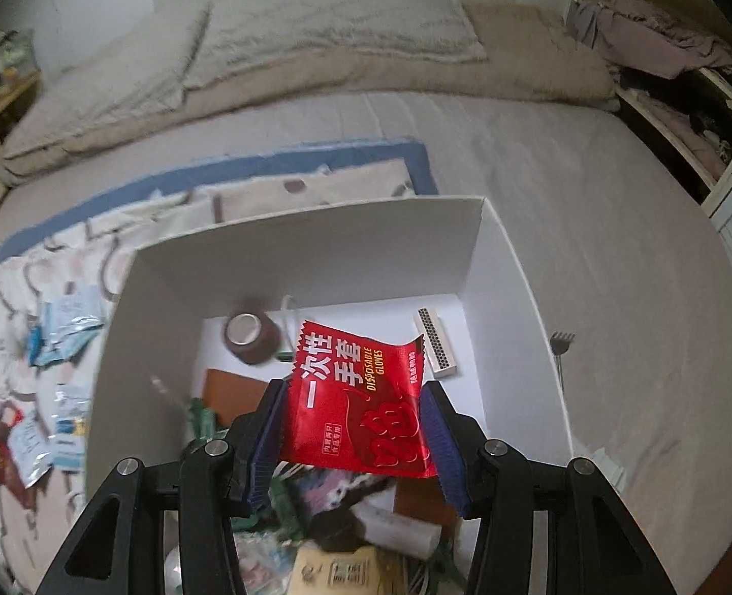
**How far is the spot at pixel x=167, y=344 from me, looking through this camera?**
Roughly 8.8 inches.

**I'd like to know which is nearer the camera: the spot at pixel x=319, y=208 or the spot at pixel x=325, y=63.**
The nearer one is the spot at pixel x=319, y=208.

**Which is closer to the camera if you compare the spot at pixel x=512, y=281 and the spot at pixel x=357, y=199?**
The spot at pixel x=512, y=281 is the nearer one.

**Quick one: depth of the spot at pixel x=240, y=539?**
It's 6.1 inches away.

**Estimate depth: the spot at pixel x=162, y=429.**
The depth is 7.6 inches.

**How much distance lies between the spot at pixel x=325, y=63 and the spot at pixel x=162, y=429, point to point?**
Somewhere around 26.9 inches.

